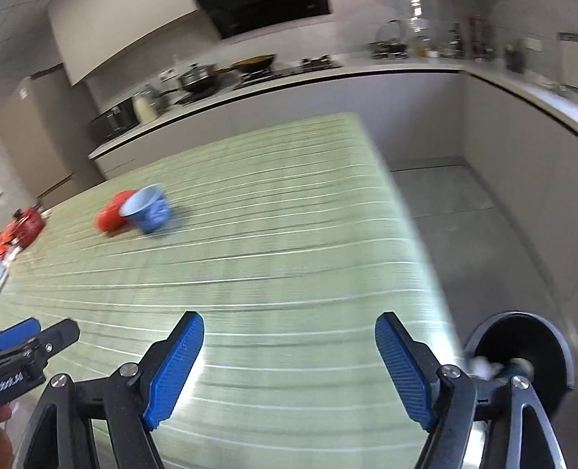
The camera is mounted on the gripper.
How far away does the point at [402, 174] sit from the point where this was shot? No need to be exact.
185 cm

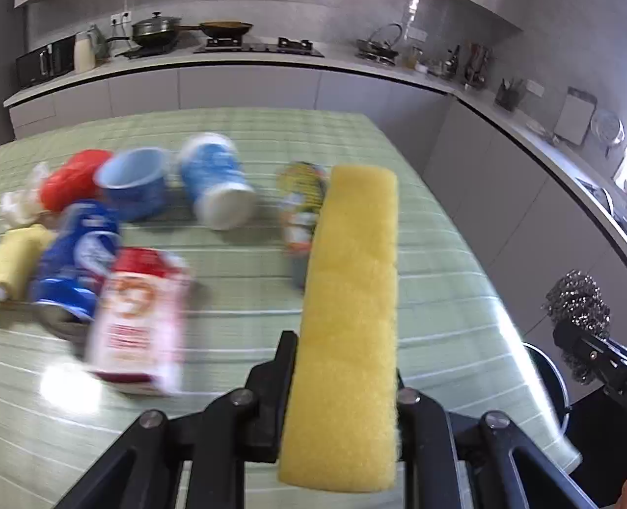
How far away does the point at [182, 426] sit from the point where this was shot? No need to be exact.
7 cm

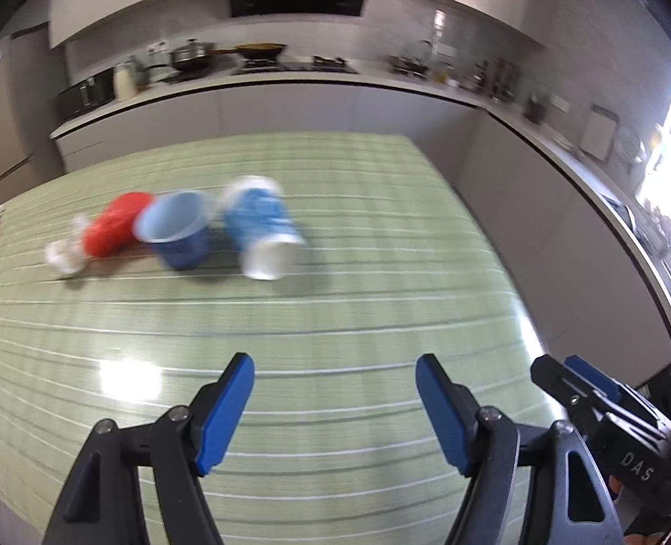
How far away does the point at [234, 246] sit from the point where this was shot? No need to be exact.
29 cm

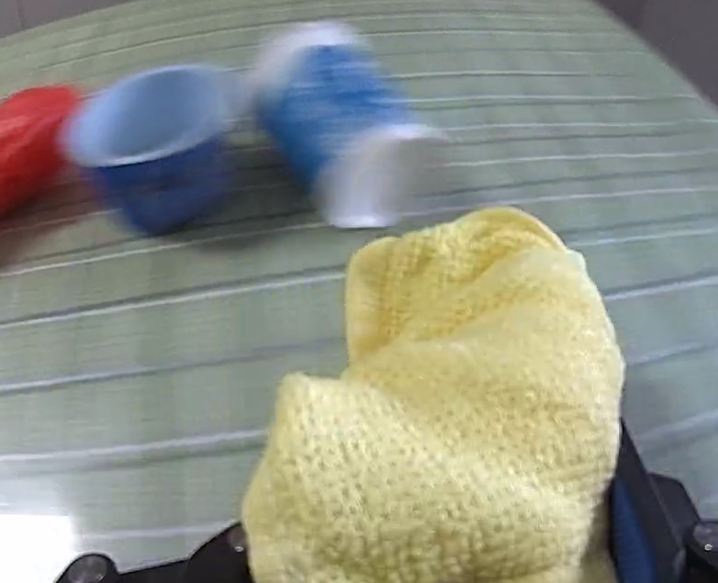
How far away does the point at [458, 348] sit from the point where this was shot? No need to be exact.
10 cm

